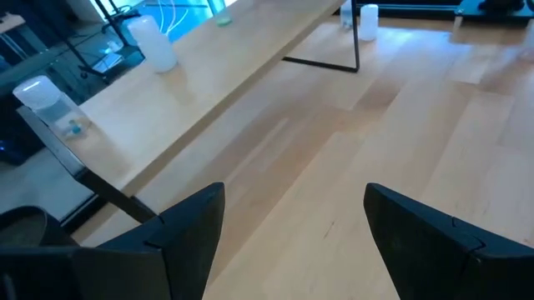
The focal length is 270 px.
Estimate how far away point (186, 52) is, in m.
0.37
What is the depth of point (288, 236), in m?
0.31
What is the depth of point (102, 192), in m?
0.21
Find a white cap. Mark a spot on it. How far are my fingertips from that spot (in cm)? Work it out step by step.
Where the fingertips would meet: pixel (294, 199), depth ≈ 11.0 cm
White cap: pixel (37, 92), depth ≈ 26.4 cm
Forward = object depth − fingertip depth = 26.4 − 11.0 = 15.4 cm
Right of the fingertips ≈ -23.9 cm
Down from the fingertips ≈ -7.8 cm
Straight-line distance = √(forward² + right² + down²) = √(15.4² + (-23.9)² + (-7.8)²) = 29.5 cm
